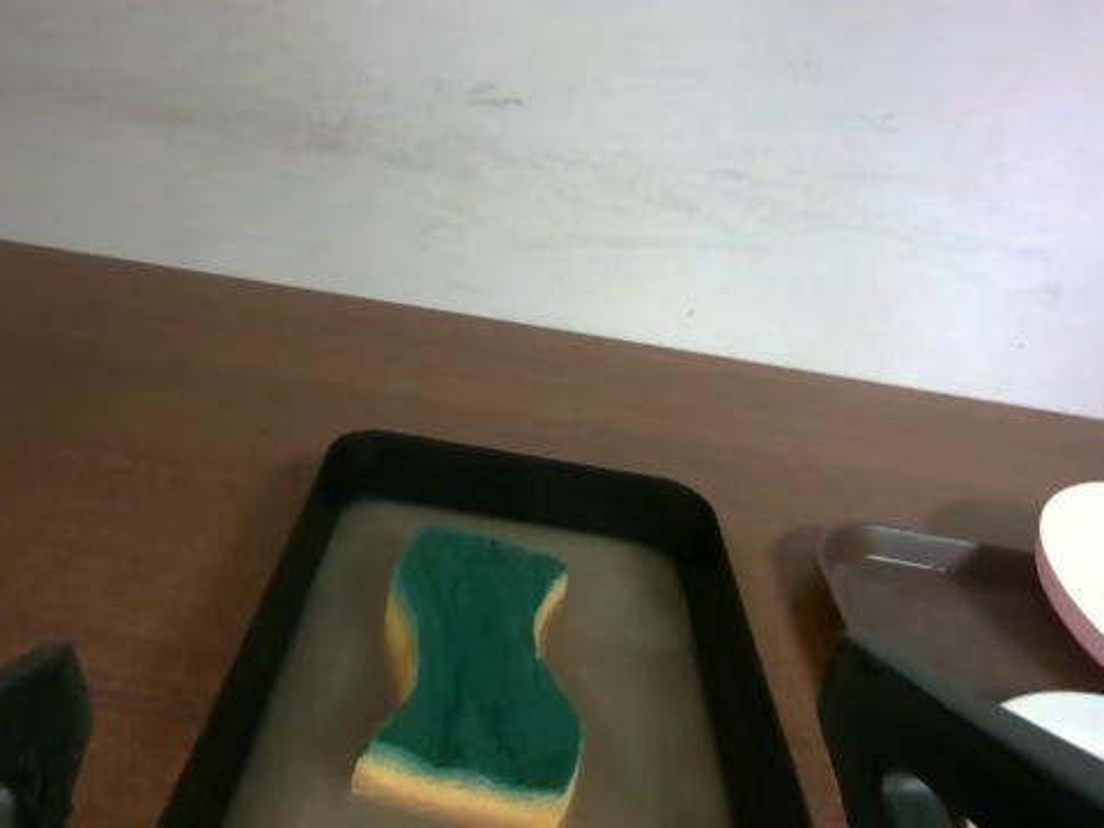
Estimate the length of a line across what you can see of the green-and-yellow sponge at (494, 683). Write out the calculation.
True size ≈ 6.7 cm
Edges: (392, 663), (564, 697)
Apparent size = √((564 − 392)² + (697 − 663)²) = 175 px
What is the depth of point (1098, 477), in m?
0.53
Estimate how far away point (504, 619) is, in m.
0.29
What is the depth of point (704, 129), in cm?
54.3
